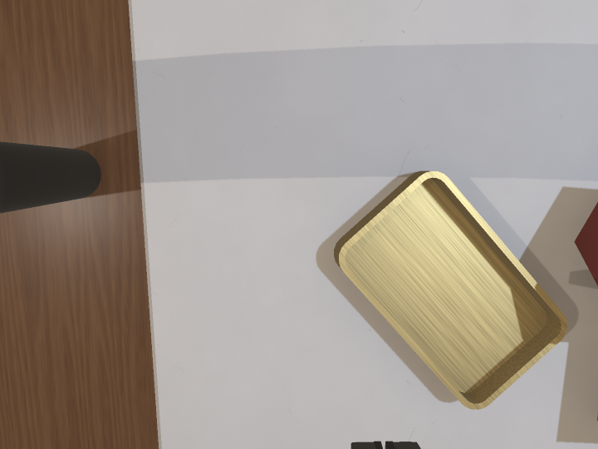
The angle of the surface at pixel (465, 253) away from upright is 90°.
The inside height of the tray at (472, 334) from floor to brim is 1.5cm.
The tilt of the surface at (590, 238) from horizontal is 90°.
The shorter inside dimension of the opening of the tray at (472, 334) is 6.5cm.
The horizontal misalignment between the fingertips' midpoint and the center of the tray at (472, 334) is 7.1cm.
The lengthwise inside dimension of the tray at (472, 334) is 11.0cm.
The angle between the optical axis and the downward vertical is 7°.
